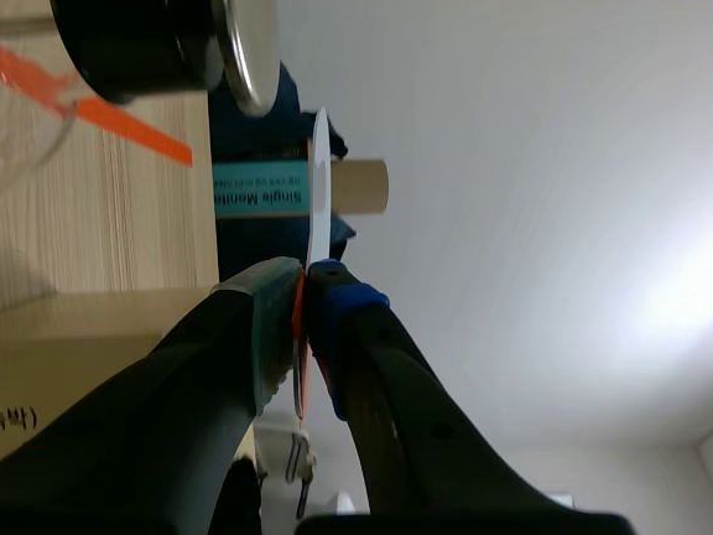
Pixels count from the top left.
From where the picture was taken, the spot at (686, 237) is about 1397 millimetres away.
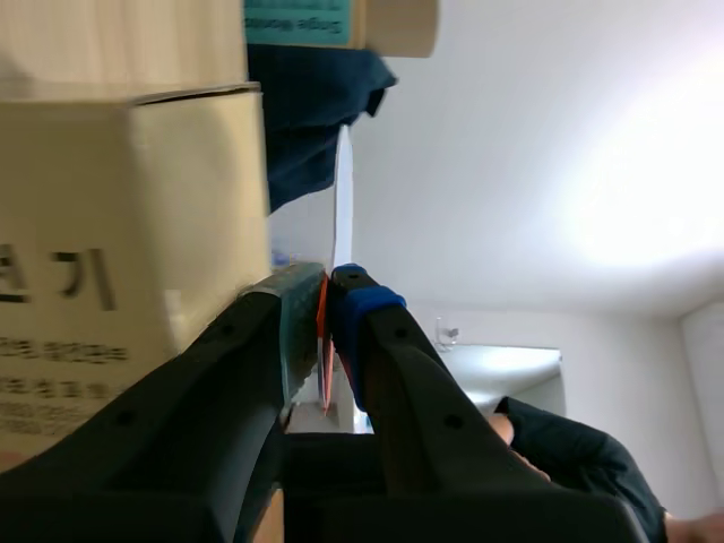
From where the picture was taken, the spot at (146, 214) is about 122 millimetres away.
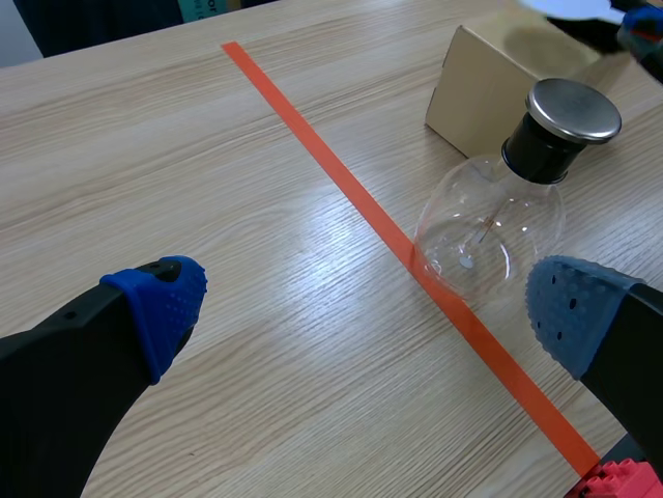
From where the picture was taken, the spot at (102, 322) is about 76 millimetres away.
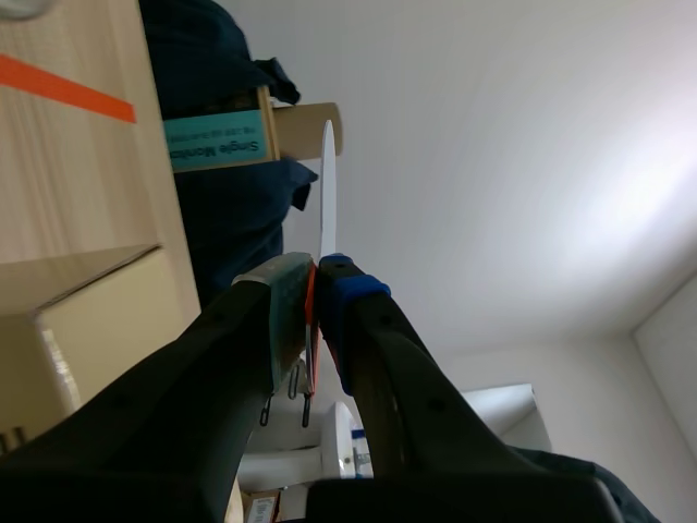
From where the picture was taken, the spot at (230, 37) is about 608 millimetres away.
